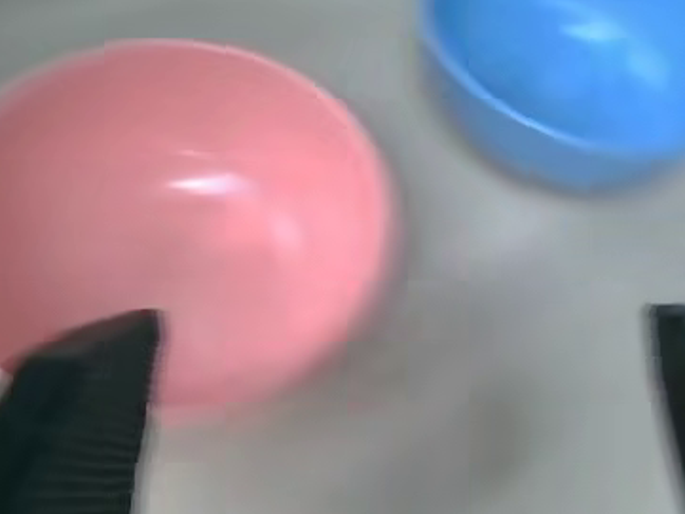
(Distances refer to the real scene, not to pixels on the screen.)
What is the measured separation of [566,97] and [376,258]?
5.52 inches

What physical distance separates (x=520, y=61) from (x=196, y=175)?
15.1 centimetres

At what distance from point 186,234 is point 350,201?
6.0 cm

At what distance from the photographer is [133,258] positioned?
259mm

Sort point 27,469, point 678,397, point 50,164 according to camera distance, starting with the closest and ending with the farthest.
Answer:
point 27,469
point 678,397
point 50,164

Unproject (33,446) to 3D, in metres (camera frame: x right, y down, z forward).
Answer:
(-0.027, 0.016, 0.064)

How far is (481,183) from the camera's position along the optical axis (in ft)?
0.987

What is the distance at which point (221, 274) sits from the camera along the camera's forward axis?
26.1 cm

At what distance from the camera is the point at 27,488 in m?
0.061

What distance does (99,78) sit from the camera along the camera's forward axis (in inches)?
9.71

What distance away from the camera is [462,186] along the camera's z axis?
299 millimetres

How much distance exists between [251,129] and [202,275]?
5.7 cm

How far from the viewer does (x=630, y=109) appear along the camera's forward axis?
32.6 centimetres

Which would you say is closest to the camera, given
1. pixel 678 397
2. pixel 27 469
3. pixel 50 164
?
pixel 27 469

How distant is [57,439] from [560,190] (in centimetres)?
26.8

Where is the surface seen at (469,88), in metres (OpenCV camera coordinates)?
(0.045, -0.060, 0.264)

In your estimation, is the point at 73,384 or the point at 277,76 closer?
the point at 73,384

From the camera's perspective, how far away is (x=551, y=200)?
0.302 meters

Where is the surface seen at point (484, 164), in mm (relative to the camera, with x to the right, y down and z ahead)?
(58, -38, 306)

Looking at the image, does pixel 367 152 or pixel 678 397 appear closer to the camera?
pixel 678 397

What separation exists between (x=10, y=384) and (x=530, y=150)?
231 mm

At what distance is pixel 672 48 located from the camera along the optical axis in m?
0.323
